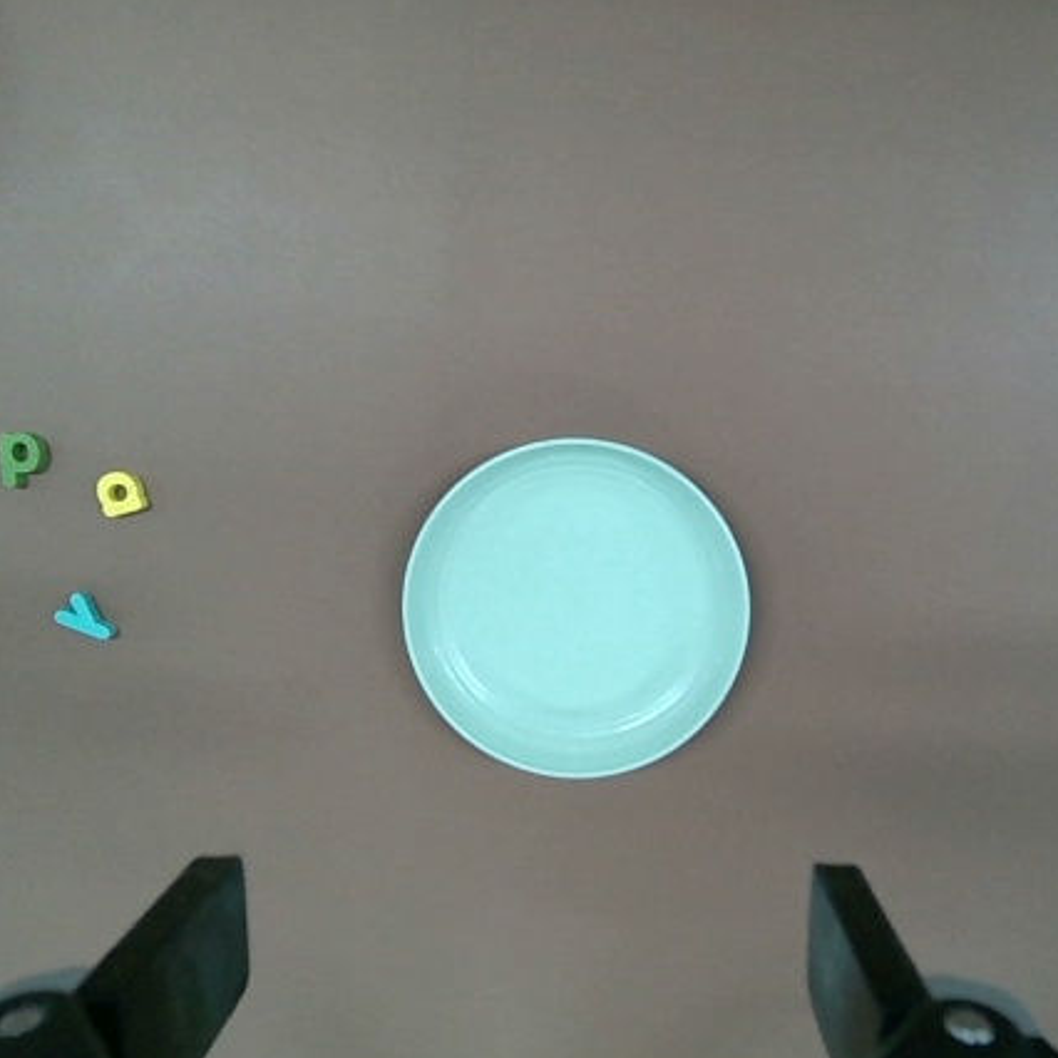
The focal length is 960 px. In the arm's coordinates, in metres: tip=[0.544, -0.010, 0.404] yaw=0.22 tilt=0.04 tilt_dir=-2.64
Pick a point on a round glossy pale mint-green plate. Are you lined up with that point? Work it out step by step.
Round glossy pale mint-green plate: pixel (574, 574)
Going straight down, the gripper lands at: (599, 550)
Gap right in the picture ≈ -0.014 m
Gap up in the picture ≈ -0.014 m
Picture right, in the arm's axes = (cos(yaw), sin(yaw)) = (cos(0.22), sin(0.22)) = (0.976, 0.218)
Picture up, in the arm's axes = (-sin(yaw), cos(yaw)) = (-0.218, 0.976)
Move = gap right × picture right + gap up × picture up = -0.014 × (0.976, 0.218) + (-0.014) × (-0.218, 0.976) = (-0.011, -0.017) m
Target = tip + move = (0.544, -0.010) + (-0.011, -0.017) = (0.533, -0.027) m
Length of the move = √((-0.011)² + (-0.017)²) = 0.02025 m
Lined up (within 0.02 m)? 0.02025 ≥ 0.02, so no
